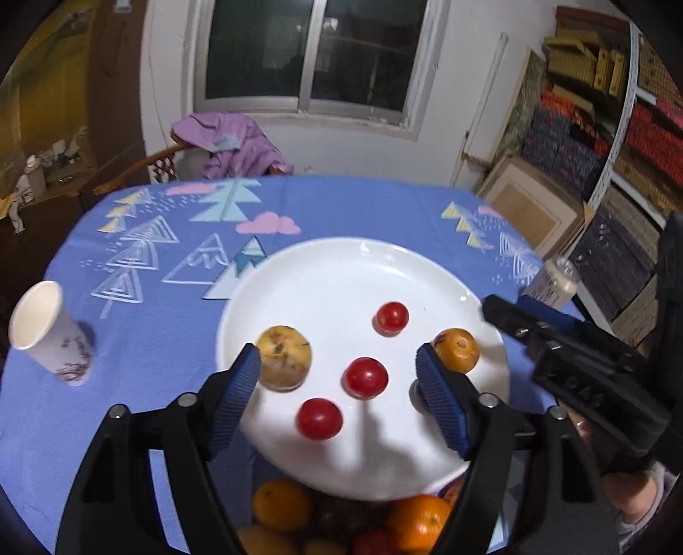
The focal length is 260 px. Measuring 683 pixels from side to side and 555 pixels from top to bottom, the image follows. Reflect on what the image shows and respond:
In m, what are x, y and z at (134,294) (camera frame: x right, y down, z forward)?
(-0.229, 0.015, 0.232)

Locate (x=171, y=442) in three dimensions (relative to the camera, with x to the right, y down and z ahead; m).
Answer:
(-0.046, 0.044, 0.051)

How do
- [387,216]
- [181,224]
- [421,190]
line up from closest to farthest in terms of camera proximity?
1. [181,224]
2. [387,216]
3. [421,190]

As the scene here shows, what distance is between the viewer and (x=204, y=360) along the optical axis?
0.662 feet

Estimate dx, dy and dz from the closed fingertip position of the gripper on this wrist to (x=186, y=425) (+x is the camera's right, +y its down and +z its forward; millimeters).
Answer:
(-44, 7, -72)

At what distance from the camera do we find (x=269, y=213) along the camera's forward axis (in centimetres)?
36.5

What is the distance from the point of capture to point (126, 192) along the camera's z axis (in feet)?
1.215

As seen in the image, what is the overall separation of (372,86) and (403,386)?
4.578 feet

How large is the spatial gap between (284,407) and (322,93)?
1359mm

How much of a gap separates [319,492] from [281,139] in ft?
4.261

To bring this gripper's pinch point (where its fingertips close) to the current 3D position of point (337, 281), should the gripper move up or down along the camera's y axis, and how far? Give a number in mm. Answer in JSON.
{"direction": "up", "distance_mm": 34}

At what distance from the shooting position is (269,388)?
0.183 m

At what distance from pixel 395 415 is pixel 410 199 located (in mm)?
398

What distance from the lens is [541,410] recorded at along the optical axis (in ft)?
0.653

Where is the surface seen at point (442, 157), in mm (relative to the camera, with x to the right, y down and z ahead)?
(583, -689, 1263)

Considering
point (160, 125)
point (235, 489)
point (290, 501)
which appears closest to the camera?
point (290, 501)

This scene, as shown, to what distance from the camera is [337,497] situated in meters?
0.120

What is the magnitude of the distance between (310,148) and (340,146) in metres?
0.150

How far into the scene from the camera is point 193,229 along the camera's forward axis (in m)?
0.320

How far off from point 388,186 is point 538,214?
3.213ft

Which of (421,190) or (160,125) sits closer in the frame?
(421,190)

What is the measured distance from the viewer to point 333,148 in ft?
3.860

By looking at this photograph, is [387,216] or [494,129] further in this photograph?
[494,129]

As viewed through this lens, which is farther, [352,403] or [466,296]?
[466,296]

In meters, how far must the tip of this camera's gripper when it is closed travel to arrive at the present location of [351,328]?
0.116

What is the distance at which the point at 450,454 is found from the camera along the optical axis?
6.06 inches

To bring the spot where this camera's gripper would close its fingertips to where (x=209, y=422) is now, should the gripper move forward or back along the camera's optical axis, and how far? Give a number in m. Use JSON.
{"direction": "back", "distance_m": 0.065}
